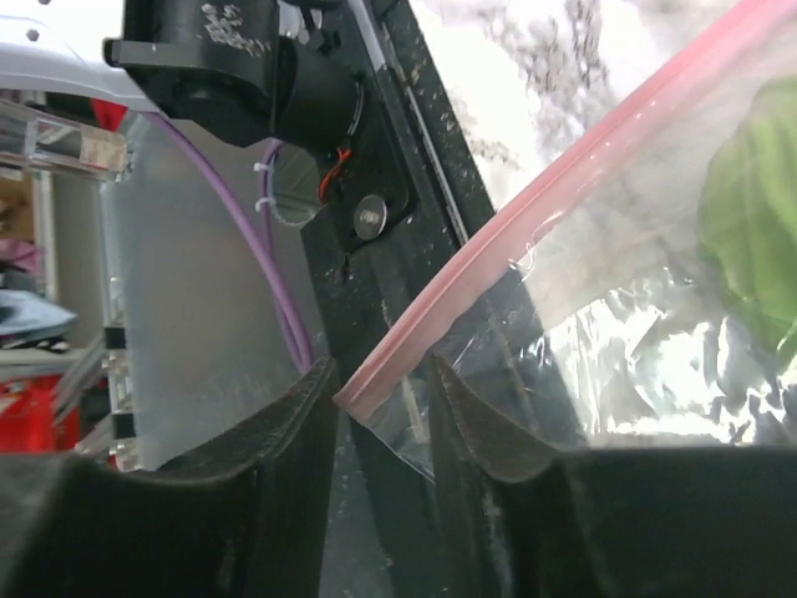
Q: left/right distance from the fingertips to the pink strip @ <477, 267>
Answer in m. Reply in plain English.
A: For the pink strip @ <477, 267>: 0.029 metres right.
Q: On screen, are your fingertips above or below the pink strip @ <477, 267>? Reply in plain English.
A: The fingertips appear below the pink strip @ <477, 267> in the photo.
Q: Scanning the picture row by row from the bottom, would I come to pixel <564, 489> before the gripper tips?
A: Yes.
